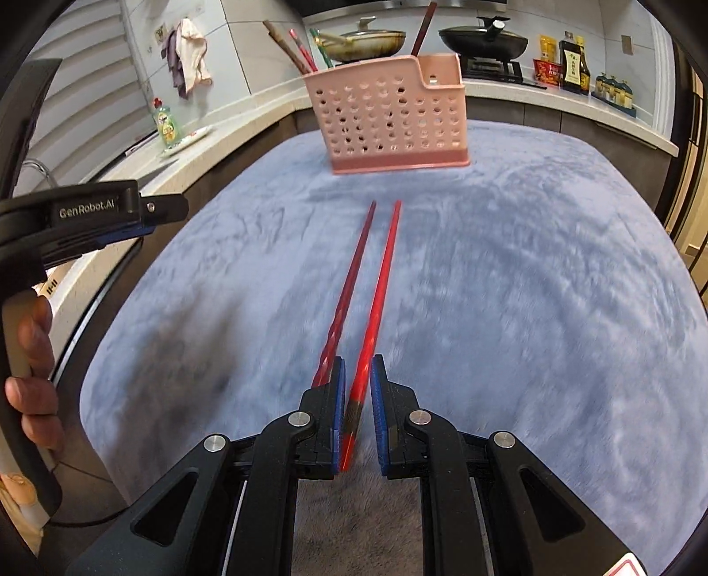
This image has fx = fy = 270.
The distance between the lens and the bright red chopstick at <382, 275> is 8 inches.
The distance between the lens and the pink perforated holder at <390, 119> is 10 inches.
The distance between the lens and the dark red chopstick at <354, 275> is 8 inches.
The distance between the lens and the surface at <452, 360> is 6 inches.
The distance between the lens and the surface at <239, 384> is 7 inches.
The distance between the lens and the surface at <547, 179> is 10 inches.
